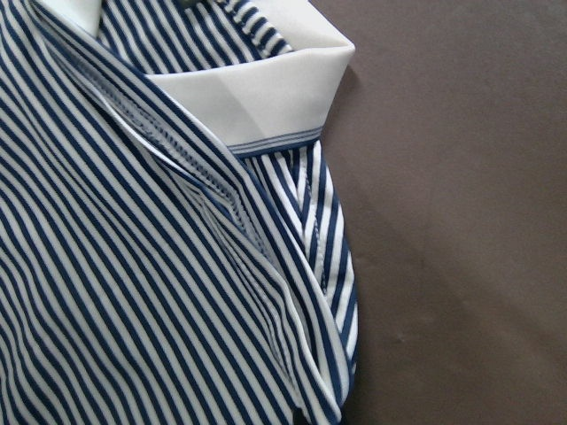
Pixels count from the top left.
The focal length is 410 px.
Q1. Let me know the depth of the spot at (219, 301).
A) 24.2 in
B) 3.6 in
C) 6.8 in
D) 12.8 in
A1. C) 6.8 in

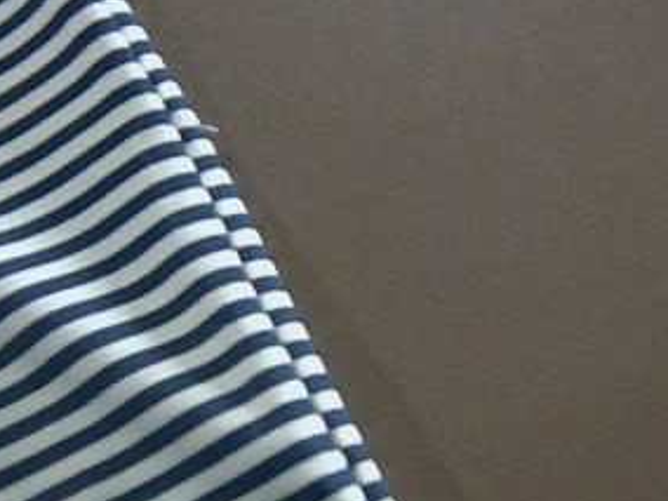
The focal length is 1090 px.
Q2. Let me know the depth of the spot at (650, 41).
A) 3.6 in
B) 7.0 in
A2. B) 7.0 in

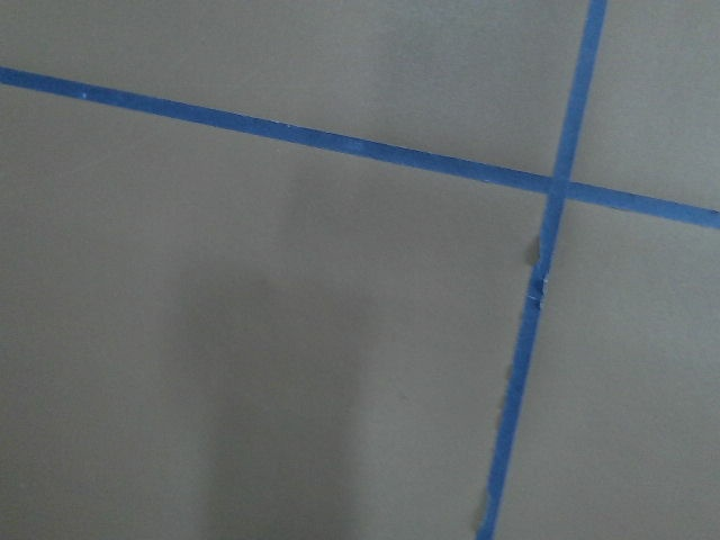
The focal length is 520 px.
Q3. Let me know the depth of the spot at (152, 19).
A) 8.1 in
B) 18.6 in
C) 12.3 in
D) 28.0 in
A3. C) 12.3 in

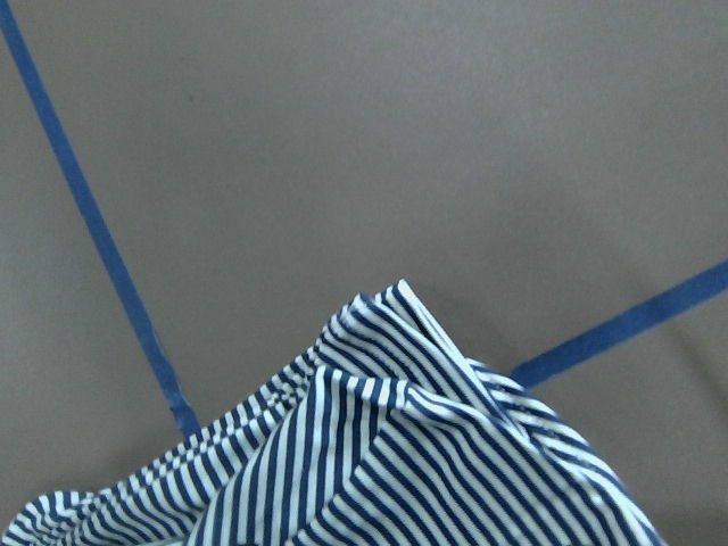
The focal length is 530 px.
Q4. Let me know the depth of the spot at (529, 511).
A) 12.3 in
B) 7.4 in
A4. B) 7.4 in

